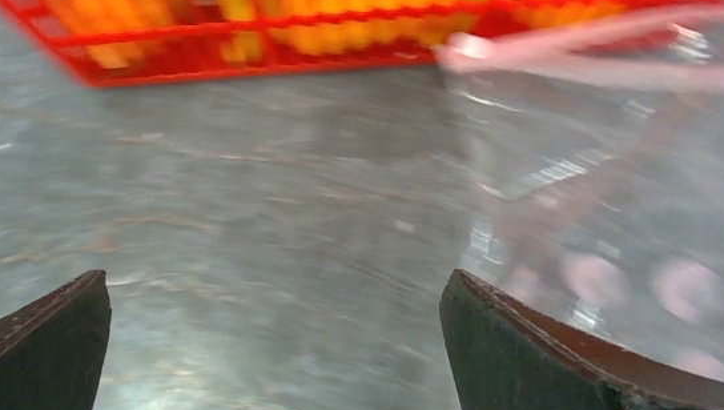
Query: Report the depth value at point (x=320, y=159).
Result: Approximately 34.9 cm.
Query: Range to point (x=202, y=238)?
Result: Approximately 32.9 cm.
Query: If you stretched a string from point (x=202, y=238) straight to point (x=486, y=188), how long would it be?
Result: Approximately 16.7 cm.
